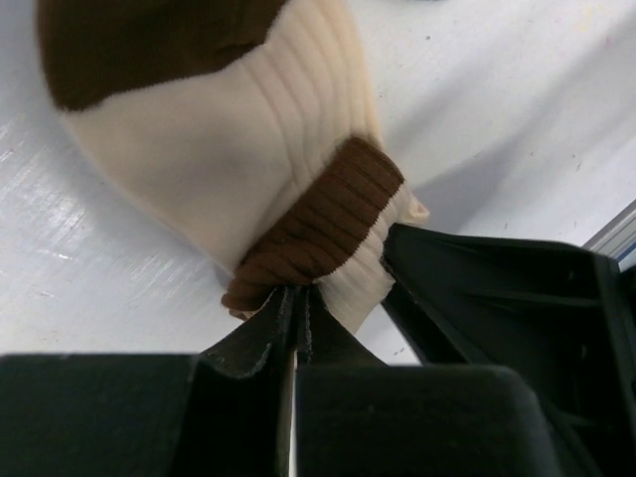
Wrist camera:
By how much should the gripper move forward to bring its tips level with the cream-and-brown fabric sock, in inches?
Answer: Roughly 0.8 inches
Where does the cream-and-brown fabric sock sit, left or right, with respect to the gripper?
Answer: Left
